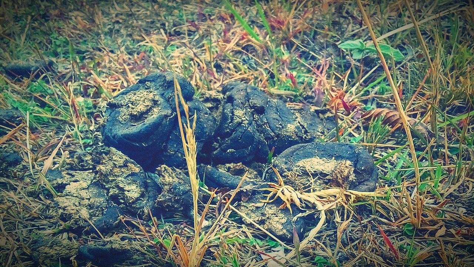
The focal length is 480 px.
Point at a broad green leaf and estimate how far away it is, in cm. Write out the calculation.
Position in the image: (387, 51)
Edge pixels: (367, 45), (404, 57)
Size in the image = √((404 - 367)² + (57 - 45)²) = 39 px
Physical size ≈ 4.3 cm
Depth = focal length · physical size / size in the image = 480 · 4.3 / 39 = 52.9 cm
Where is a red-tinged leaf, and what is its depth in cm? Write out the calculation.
Position in the image: (389, 243)
Edge pixels: (377, 224), (399, 259)
Size in the image = √((399 - 377)² + (259 - 224)²) = 41 px
Physical size ≈ 3.0 cm
Depth = focal length · physical size / size in the image = 480 · 3.0 / 41 = 35.1 cm
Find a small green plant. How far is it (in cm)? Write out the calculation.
Position in the image: (370, 50)
Edge pixels: (338, 45), (404, 56)
Size in the image = √((404 - 338)² + (56 - 45)²) = 67 px
Physical size ≈ 7.4 cm
Depth = focal length · physical size / size in the image = 480 · 7.4 / 67 = 53.0 cm
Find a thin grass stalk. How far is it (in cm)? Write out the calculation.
Position in the image: (191, 170)
Edge pixels: (175, 77), (195, 265)
Size in the image = √((195 - 175)² + (265 - 77)²) = 189 px
Physical size ≈ 12.8 cm
Depth = focal length · physical size / size in the image = 480 · 12.8 / 189 = 32.5 cm
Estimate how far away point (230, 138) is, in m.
0.41
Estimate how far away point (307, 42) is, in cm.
55.9
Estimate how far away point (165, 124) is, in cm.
39.2
